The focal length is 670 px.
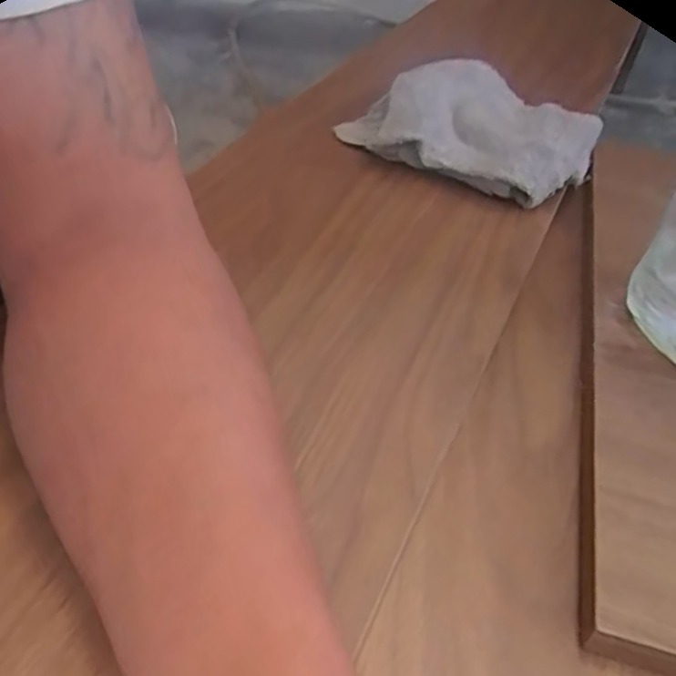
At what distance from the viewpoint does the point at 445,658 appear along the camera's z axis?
10.05 inches

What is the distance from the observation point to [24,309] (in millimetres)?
252

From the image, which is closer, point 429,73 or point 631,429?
point 631,429

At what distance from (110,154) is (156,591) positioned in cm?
16.1

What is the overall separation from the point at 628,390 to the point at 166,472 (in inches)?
9.60

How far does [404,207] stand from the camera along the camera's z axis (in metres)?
0.440

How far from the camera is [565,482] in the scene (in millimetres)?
307

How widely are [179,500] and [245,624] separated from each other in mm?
41

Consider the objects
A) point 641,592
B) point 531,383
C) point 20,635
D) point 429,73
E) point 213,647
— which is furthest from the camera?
point 429,73

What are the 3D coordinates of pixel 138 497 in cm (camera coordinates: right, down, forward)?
(-6.1, 4.9, 20.5)

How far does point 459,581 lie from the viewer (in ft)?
0.908

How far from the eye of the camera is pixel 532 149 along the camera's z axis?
0.468 metres

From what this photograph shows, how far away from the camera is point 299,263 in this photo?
1.262ft

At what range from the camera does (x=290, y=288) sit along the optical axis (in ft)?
1.216

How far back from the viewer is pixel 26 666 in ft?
0.735

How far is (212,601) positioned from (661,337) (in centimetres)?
28.1

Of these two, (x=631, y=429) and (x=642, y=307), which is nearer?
(x=631, y=429)

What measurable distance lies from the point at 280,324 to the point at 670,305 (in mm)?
208

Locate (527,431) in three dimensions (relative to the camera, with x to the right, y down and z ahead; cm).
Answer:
(9.3, 4.6, 32.9)

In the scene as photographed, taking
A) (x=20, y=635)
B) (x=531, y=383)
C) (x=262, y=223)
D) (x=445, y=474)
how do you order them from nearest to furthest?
1. (x=20, y=635)
2. (x=445, y=474)
3. (x=531, y=383)
4. (x=262, y=223)

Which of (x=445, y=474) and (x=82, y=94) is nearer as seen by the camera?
(x=82, y=94)

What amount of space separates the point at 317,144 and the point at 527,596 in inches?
13.71

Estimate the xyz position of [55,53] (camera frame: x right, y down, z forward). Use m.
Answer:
(-0.098, -0.098, 0.231)
